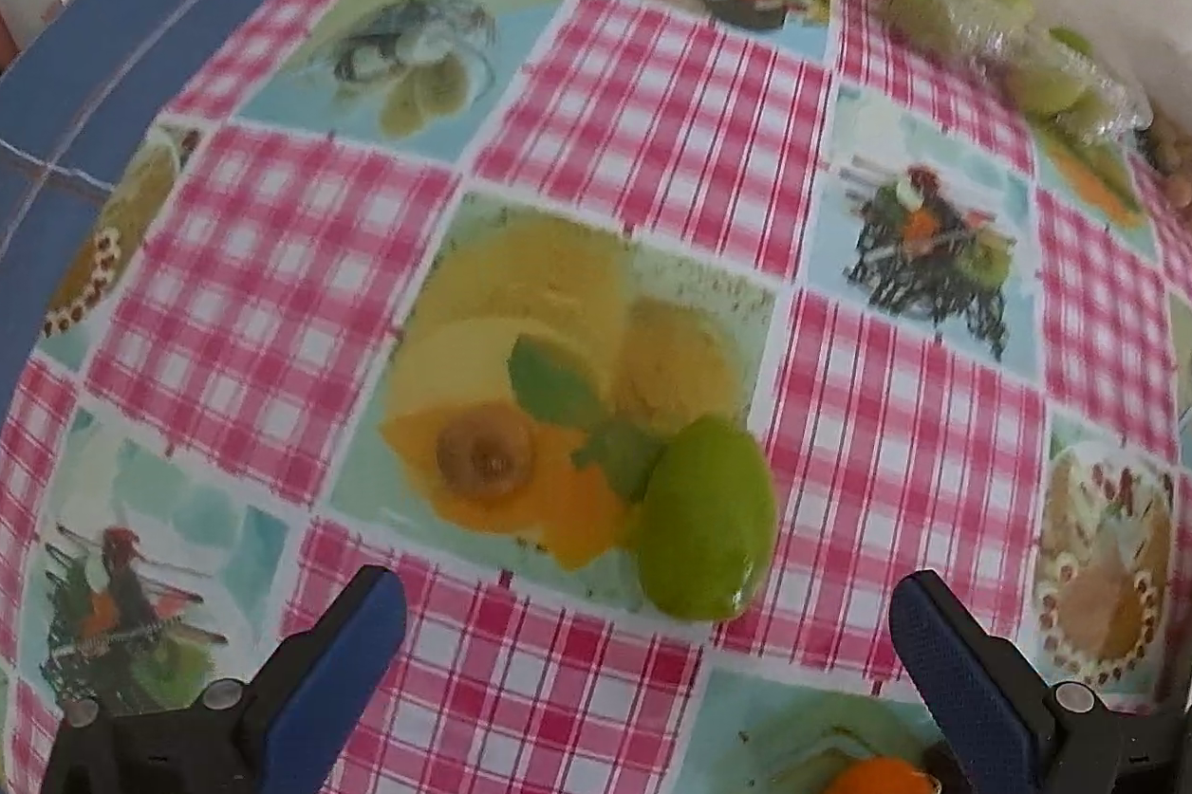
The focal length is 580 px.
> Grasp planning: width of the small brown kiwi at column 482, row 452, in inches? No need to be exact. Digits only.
1
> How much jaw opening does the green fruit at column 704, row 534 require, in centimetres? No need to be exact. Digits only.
4
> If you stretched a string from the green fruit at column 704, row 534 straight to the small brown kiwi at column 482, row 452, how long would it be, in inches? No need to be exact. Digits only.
3
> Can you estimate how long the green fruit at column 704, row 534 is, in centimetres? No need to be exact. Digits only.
5
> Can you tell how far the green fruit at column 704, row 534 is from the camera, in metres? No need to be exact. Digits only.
0.14
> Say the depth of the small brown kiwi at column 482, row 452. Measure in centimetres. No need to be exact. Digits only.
16
